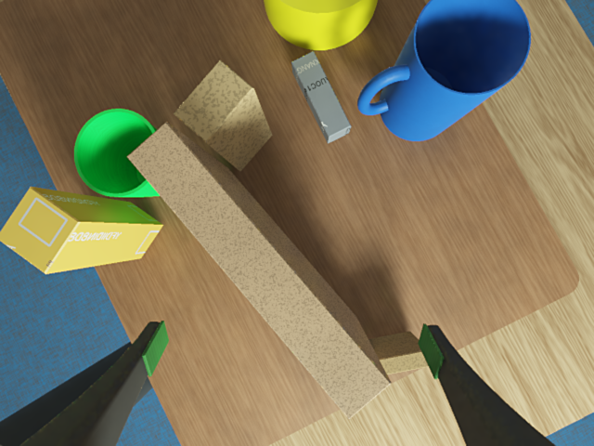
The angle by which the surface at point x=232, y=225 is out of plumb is 90°.
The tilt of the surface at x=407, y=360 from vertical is 90°.
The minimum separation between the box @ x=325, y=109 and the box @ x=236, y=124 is 0.044 meters.
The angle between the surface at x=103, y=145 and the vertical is 7°.
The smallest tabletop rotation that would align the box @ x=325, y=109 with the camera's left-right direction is 64°.
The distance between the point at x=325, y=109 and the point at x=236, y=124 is 0.094 meters.
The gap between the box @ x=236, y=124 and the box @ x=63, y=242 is 0.089 meters.
